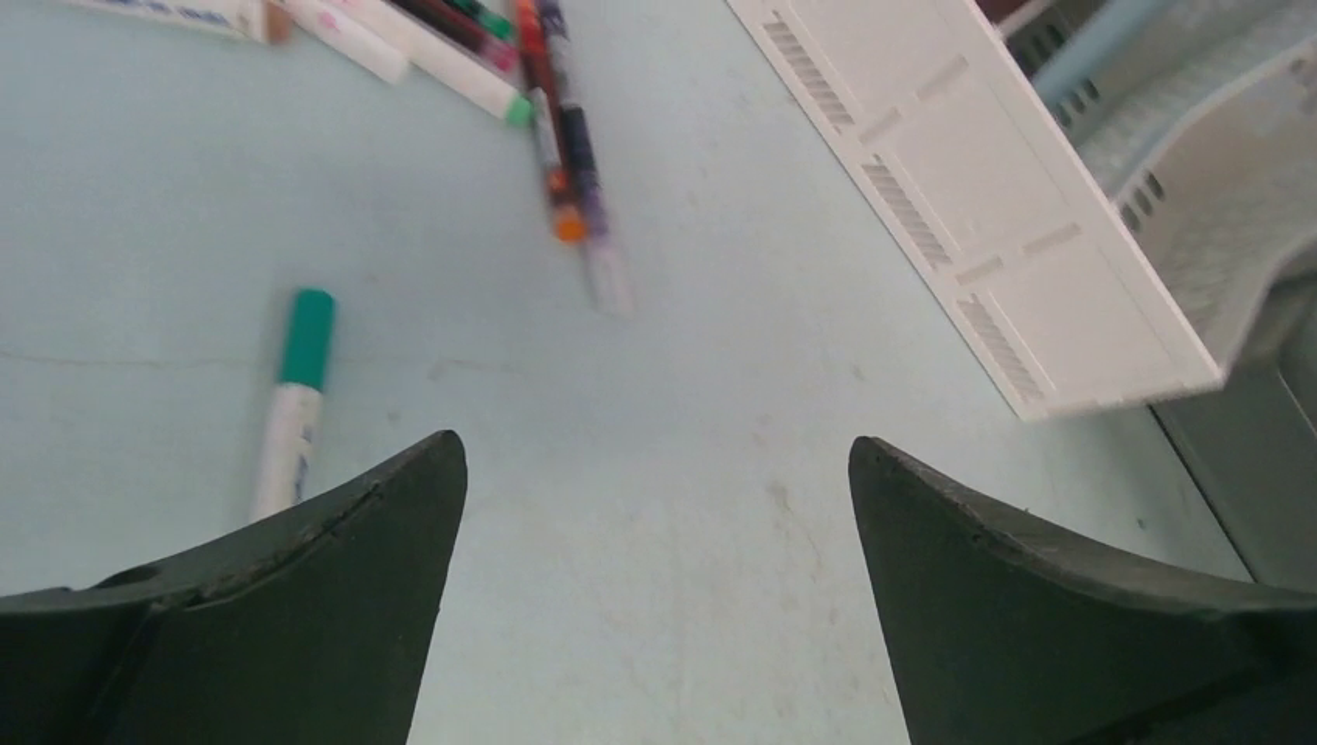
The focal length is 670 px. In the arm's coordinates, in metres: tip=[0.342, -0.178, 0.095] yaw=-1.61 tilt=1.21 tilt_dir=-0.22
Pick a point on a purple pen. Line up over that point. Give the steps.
Purple pen: at (606, 263)
Going straight down, the gripper lands at: (546, 495)
Error right in the picture ~ 0.017 m
Error up in the picture ~ 0.086 m
Picture right, in the arm's axes = (cos(yaw), sin(yaw)) = (cos(-1.61), sin(-1.61)) = (-0.039, -0.999)
Picture up, in the arm's axes = (-sin(yaw), cos(yaw)) = (0.999, -0.039)
Move = error right * picture right + error up * picture up = 0.017 * (-0.039, -0.999) + 0.086 * (0.999, -0.039) = (0.085, -0.020) m
Goal = tip + move = (0.342, -0.178) + (0.085, -0.020) = (0.427, -0.198) m
Distance to move = sqrt(0.085**2 + (-0.020)**2) = 0.087 m
Lined up already (within 0.02 m)? 0.087 >= 0.02, so no
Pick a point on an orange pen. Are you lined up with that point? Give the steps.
Orange pen: at (569, 225)
Going straight down, the gripper lands at: (546, 495)
Error right in the picture ~ 0.002 m
Error up in the picture ~ 0.098 m
Picture right, in the arm's axes = (cos(yaw), sin(yaw)) = (cos(-1.61), sin(-1.61)) = (-0.039, -0.999)
Picture up, in the arm's axes = (-sin(yaw), cos(yaw)) = (0.999, -0.039)
Move = error right * picture right + error up * picture up = 0.002 * (-0.039, -0.999) + 0.098 * (0.999, -0.039) = (0.098, -0.006) m
Goal = tip + move = (0.342, -0.178) + (0.098, -0.006) = (0.440, -0.184) m
Distance to move = sqrt(0.098**2 + (-0.006)**2) = 0.098 m
Lined up (within 0.02 m)? 0.098 >= 0.02, so no
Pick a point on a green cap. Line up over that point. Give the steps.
Green cap: at (312, 303)
Going straight down, the gripper lands at: (546, 495)
Error right in the picture ~ -0.077 m
Error up in the picture ~ 0.053 m
Picture right, in the arm's axes = (cos(yaw), sin(yaw)) = (cos(-1.61), sin(-1.61)) = (-0.039, -0.999)
Picture up, in the arm's axes = (-sin(yaw), cos(yaw)) = (0.999, -0.039)
Move = error right * picture right + error up * picture up = -0.077 * (-0.039, -0.999) + 0.053 * (0.999, -0.039) = (0.056, 0.075) m
Goal = tip + move = (0.342, -0.178) + (0.056, 0.075) = (0.398, -0.103) m
Distance to move = sqrt(0.056**2 + 0.075**2) = 0.094 m
Lined up already (within 0.02 m)? 0.094 >= 0.02, so no
